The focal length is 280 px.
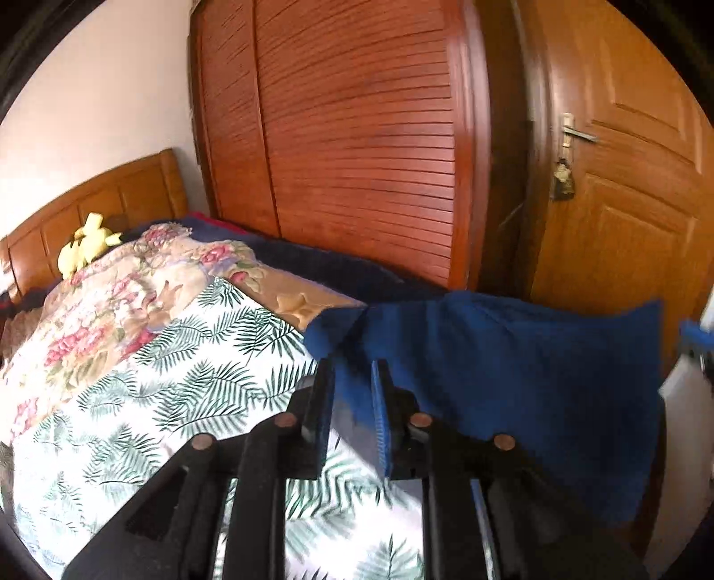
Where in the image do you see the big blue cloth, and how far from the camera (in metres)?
(513, 357), 0.222 metres

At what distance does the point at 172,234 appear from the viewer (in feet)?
3.820

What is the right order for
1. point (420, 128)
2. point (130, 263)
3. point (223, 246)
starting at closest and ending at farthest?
1. point (420, 128)
2. point (223, 246)
3. point (130, 263)

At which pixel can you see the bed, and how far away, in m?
(134, 379), 0.402 m

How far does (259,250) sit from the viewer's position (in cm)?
71.2

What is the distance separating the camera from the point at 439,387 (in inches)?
8.31

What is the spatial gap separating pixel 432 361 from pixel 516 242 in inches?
30.44

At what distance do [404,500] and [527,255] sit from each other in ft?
3.073

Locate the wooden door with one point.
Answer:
[625, 223]

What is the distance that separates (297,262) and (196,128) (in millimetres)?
1176

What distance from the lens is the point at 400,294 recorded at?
50.0 cm

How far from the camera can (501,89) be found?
35.3 centimetres

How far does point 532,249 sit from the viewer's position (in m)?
0.830

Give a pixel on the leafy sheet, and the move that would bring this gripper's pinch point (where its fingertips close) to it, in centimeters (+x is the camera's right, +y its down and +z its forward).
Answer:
(201, 357), offset (-28.2, 7.7, 30.9)

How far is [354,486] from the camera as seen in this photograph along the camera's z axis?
24.8 centimetres

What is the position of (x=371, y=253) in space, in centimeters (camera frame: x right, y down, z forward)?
(4.4, -11.2, 69.2)

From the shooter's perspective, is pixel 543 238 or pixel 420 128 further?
pixel 543 238

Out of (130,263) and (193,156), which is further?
(193,156)

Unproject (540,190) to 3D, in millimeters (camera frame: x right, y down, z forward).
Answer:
(619, -354, 708)

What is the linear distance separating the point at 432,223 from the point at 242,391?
470 millimetres

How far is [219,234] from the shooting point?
1.019 m
